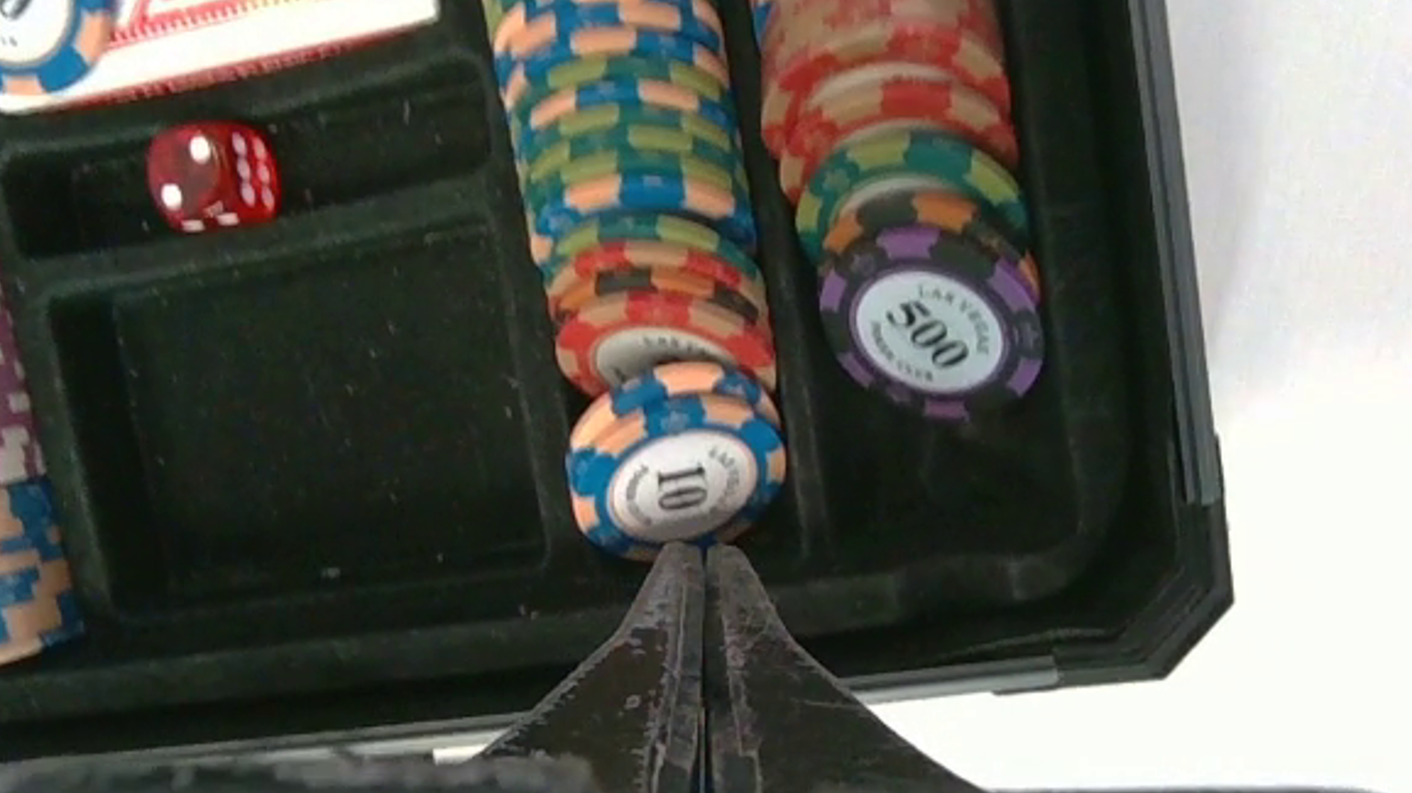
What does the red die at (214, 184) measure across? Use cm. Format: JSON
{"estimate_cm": 2.2}
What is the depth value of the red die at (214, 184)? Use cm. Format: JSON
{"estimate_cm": 19.9}
